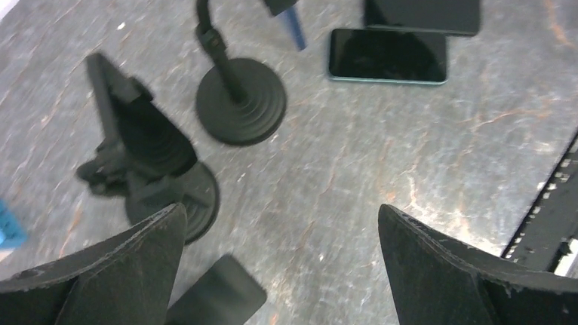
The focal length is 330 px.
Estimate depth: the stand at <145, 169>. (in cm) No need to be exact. 17
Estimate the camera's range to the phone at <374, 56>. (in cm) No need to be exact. 40
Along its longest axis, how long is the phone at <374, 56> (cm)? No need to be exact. 14
